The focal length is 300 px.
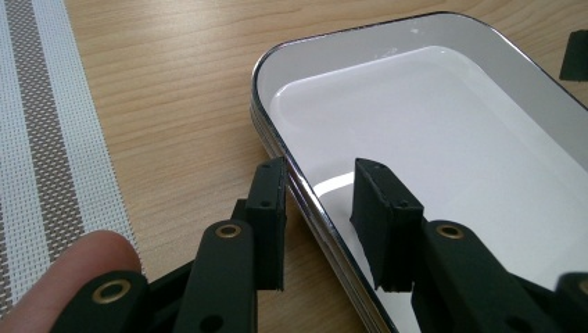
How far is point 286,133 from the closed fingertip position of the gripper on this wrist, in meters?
0.028

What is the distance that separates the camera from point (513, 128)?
0.538 ft

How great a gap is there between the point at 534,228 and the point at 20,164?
21.3 centimetres

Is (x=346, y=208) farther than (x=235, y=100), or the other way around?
(x=235, y=100)

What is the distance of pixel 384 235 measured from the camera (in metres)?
0.073

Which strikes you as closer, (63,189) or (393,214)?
(393,214)

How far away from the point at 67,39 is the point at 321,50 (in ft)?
0.417

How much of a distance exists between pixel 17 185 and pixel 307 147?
0.110 m

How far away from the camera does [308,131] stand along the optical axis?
0.130m

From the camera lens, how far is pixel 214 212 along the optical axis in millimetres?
120

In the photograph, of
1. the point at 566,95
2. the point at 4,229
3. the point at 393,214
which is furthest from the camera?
the point at 566,95

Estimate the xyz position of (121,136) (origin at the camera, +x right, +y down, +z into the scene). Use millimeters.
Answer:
(-74, -13, 129)

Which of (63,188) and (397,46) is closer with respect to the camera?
(63,188)

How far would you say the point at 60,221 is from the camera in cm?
10.8

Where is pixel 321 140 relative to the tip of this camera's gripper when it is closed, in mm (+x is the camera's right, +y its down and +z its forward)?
(2, -19, 16)

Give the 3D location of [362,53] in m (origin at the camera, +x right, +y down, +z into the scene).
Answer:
(0.036, -0.059, 0.158)

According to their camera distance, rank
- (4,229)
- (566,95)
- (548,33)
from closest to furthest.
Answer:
(4,229)
(566,95)
(548,33)

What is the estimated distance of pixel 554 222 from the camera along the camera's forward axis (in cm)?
13.4

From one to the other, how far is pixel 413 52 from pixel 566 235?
118 millimetres

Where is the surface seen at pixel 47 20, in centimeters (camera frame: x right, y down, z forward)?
(-12.6, -7.5, 15.4)

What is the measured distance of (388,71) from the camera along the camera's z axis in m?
0.166

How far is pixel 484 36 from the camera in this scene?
17.0 cm

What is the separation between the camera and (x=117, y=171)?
12.1 centimetres

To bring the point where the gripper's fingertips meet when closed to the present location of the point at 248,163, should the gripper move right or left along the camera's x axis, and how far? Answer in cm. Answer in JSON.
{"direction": "left", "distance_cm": 3.0}

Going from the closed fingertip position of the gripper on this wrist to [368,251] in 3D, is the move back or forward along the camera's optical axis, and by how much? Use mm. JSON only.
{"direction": "back", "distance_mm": 29}

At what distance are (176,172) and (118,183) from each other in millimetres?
22
